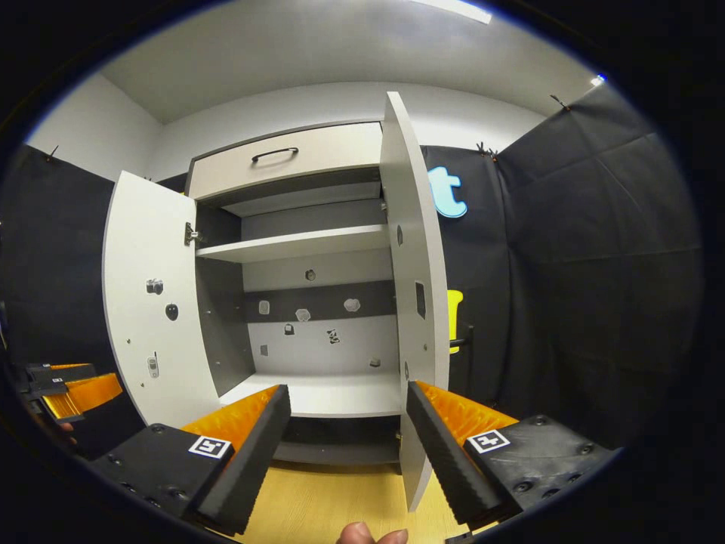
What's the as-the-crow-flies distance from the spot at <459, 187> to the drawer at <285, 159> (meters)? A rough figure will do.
0.78 m.
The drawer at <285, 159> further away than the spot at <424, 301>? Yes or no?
Yes.
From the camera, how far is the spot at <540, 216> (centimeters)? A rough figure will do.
73 cm.
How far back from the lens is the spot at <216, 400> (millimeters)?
442 mm.
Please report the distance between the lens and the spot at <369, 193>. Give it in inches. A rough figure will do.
26 in.
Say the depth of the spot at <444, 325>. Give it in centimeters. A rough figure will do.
21 cm.
